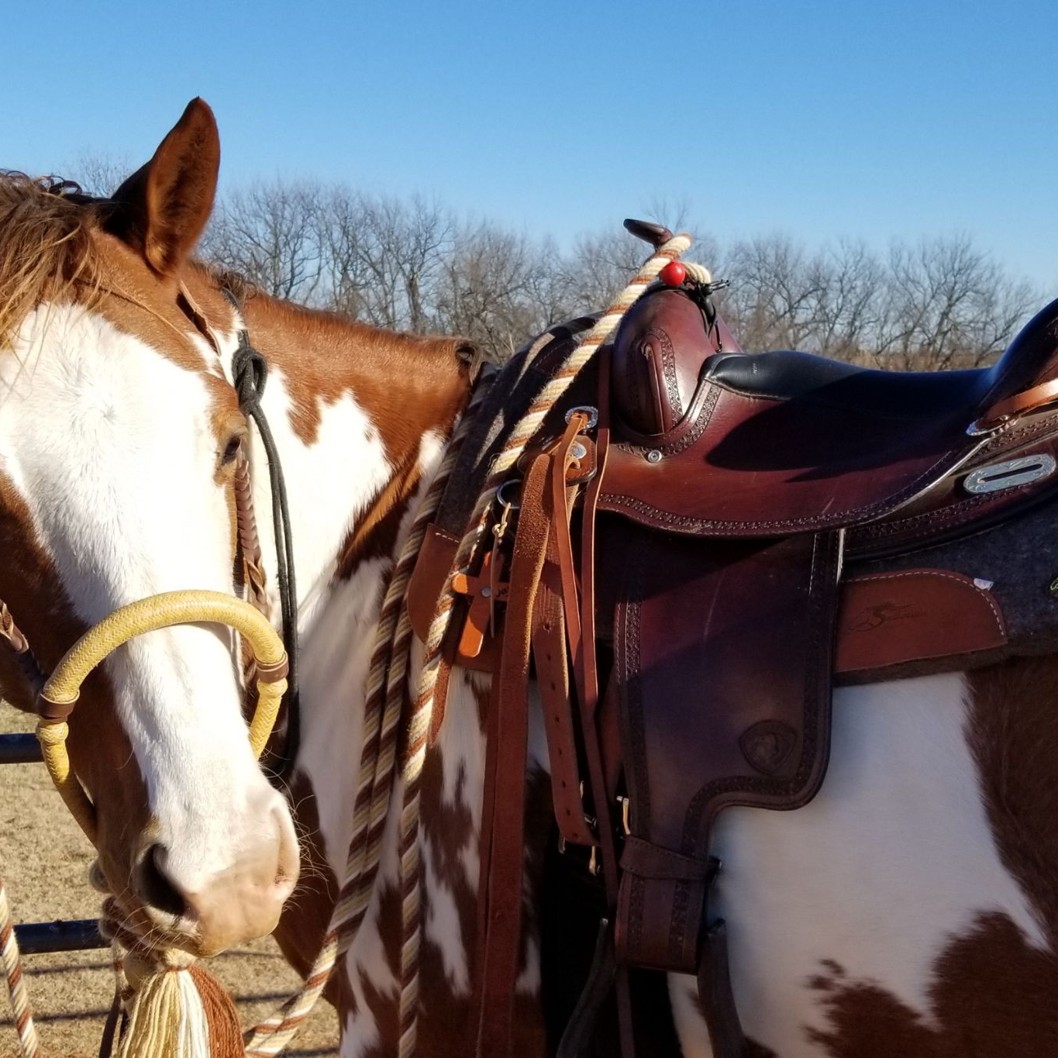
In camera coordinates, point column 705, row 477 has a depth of 130 cm.
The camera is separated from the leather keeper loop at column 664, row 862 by 121 cm.
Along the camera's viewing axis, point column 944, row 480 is 119 cm out.
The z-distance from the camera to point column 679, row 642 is 123 cm.
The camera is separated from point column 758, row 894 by 120 cm.
